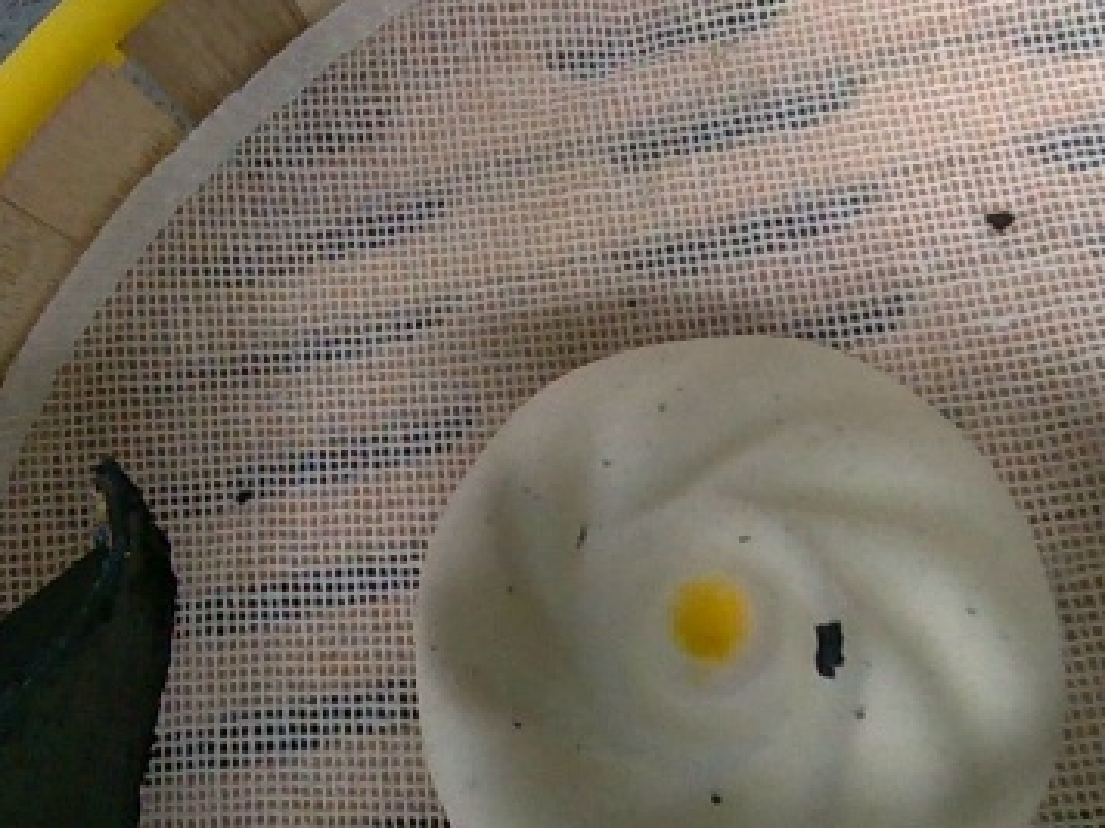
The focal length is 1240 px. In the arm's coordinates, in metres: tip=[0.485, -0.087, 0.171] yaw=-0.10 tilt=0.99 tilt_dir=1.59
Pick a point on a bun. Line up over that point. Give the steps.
Bun: pixel (730, 711)
Going straight down, the gripper lands at: (668, 566)
Gap right in the picture ~ 0.004 m
Gap up in the picture ~ -0.012 m
Picture right, in the arm's axes = (cos(yaw), sin(yaw)) = (cos(-0.10), sin(-0.10)) = (0.995, -0.100)
Picture up, in the arm's axes = (-sin(yaw), cos(yaw)) = (0.100, 0.995)
Move = gap right * picture right + gap up * picture up = 0.004 * (0.995, -0.100) + (-0.012) * (0.100, 0.995) = (0.003, -0.012) m
New position = tip + move = (0.485, -0.087) + (0.003, -0.012) = (0.488, -0.099) m
Distance to move = sqrt(0.003**2 + (-0.012)**2) = 0.012 m
Already lined up (within 0.02 m)? 0.012 < 0.02, so yes
